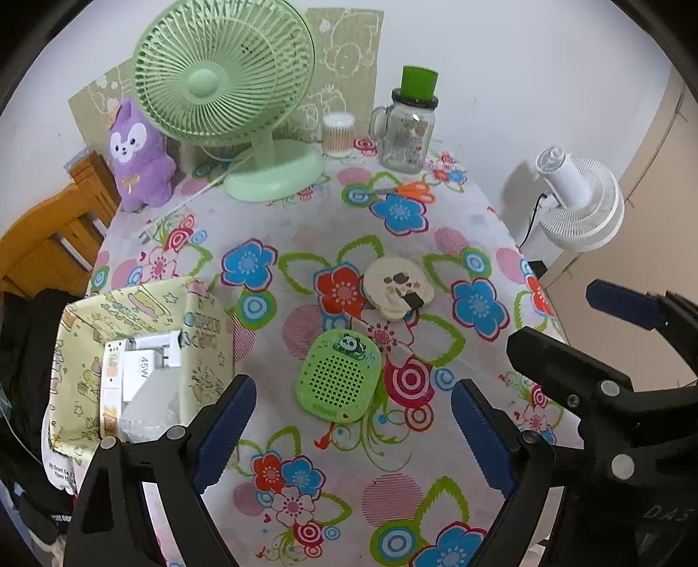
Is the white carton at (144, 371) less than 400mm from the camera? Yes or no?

Yes.

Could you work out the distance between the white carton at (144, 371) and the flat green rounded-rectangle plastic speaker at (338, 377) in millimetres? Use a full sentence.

Measured in 3D, the distance from the white carton at (144, 371) to the flat green rounded-rectangle plastic speaker at (338, 377) is 205mm.

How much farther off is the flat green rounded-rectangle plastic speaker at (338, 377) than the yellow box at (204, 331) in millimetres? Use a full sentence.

Taking the yellow box at (204, 331) as the reference, the flat green rounded-rectangle plastic speaker at (338, 377) is farther away by 56mm.

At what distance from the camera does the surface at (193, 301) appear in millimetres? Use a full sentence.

Relative to the camera, the surface at (193, 301) sits at a depth of 182mm.

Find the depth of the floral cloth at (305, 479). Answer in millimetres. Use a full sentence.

Seen from the camera, the floral cloth at (305, 479) lies at a depth of 207mm.

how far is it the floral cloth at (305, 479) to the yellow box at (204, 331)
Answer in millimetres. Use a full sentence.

The actual distance between the floral cloth at (305, 479) and the yellow box at (204, 331) is close to 160mm.

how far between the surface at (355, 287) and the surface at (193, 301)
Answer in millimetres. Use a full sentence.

As the crow flies, the surface at (355, 287) to the surface at (193, 301) is 178mm.

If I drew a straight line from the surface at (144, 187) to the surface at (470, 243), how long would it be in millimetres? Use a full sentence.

The actual distance between the surface at (144, 187) and the surface at (470, 243) is close to 533mm.

